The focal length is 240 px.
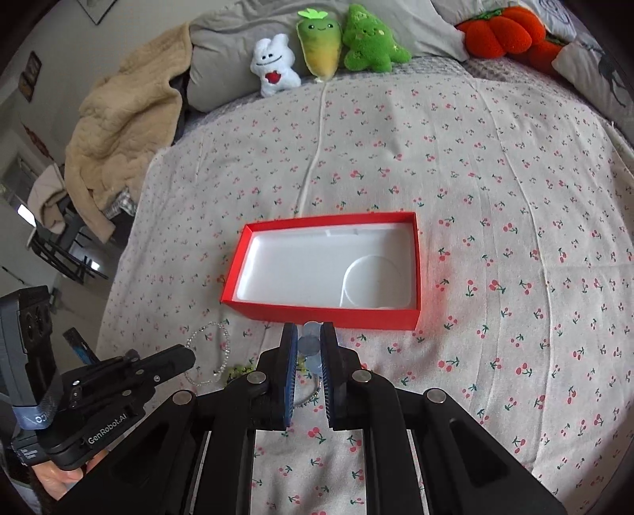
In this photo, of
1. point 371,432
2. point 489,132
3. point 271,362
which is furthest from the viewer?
point 489,132

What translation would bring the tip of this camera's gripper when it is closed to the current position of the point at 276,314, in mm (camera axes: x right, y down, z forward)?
(-34, 9, 100)

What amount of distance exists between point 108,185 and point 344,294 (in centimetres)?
116.6

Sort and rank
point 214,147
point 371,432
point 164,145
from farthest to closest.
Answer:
point 164,145 → point 214,147 → point 371,432

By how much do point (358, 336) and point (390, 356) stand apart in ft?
0.12

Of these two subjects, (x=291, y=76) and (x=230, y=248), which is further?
(x=291, y=76)

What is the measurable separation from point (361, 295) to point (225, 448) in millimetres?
176

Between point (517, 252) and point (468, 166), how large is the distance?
0.451 feet

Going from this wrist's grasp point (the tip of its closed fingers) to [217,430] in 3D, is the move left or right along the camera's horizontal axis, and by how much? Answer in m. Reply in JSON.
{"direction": "left", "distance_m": 0.025}

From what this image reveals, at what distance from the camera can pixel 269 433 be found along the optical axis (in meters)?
0.20

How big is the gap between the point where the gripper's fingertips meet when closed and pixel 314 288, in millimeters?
98

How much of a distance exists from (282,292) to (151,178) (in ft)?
2.25

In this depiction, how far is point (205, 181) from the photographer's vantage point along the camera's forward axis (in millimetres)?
462

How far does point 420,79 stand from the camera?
0.32 metres

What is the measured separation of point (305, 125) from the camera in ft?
1.27

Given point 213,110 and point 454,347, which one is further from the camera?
point 213,110

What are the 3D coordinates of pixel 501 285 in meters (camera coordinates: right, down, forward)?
(0.188, 0.018, 0.184)

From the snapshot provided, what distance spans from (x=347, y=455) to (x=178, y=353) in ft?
0.55

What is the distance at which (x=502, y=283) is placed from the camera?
185mm

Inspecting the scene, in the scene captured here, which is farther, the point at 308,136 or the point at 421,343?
the point at 308,136

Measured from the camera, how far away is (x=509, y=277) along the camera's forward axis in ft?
0.60

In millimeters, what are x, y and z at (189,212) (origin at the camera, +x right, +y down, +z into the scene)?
(-238, -109, 430)

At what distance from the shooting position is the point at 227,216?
373 millimetres

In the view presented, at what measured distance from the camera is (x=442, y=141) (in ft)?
0.94

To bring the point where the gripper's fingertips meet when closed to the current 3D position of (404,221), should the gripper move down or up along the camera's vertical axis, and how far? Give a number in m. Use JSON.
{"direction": "up", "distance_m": 0.079}

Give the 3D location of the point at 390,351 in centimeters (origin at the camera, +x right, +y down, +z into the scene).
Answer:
(7.4, 7.7, 20.6)

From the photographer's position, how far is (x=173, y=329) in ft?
0.99
